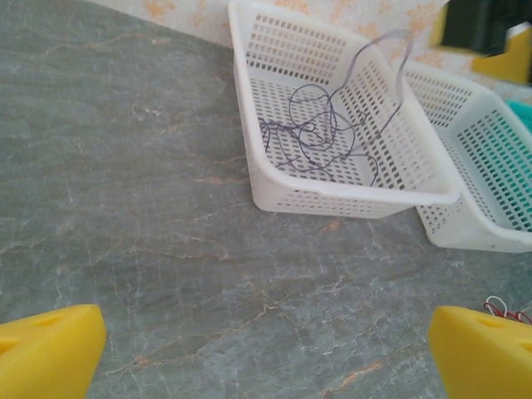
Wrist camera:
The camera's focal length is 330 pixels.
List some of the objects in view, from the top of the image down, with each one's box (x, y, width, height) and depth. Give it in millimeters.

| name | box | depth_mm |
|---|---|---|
| white plastic basket | [229, 0, 230, 219] | 536 |
| purple string | [259, 30, 154, 156] | 519 |
| white plastic basket | [406, 63, 126, 190] | 607 |
| teal plastic basket | [507, 101, 25, 31] | 661 |

